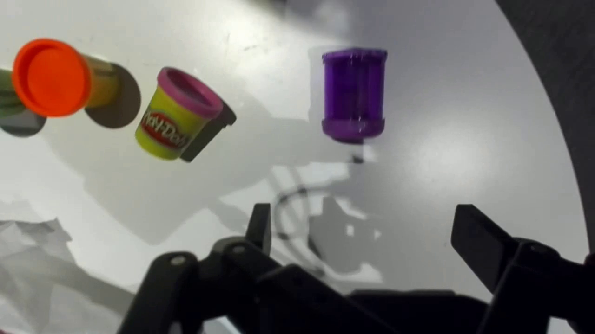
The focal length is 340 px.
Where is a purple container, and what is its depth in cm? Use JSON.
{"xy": [354, 93], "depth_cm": 23.3}
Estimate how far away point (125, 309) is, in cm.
31.8
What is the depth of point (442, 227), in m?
0.287
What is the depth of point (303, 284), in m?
0.090
